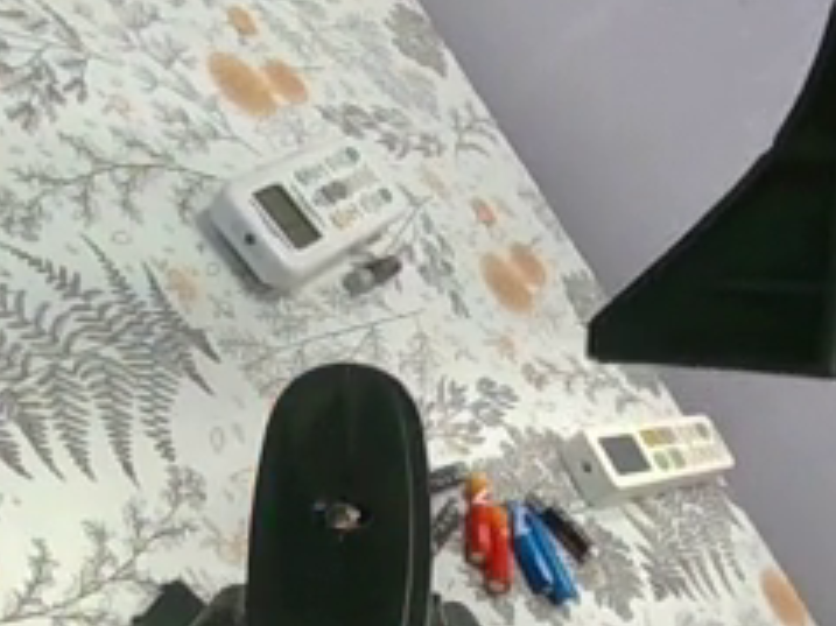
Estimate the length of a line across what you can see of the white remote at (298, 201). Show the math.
Actual span ≈ 5.3 cm
Edges: (272, 162), (338, 261)
Span in pixels = sqrt((338 - 272)^2 + (261 - 162)^2) = 119 px
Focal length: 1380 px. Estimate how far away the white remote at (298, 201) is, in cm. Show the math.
Depth = focal length * actual span / span in pixels = 1380 * 5.3 / 119 = 61.5 cm
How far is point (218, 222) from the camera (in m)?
0.571
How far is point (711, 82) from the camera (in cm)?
82.9
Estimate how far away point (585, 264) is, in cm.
88.8
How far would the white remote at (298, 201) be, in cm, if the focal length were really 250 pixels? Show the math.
Depth = focal length * actual span / span in pixels = 250 * 5.3 / 119 = 11.1 cm
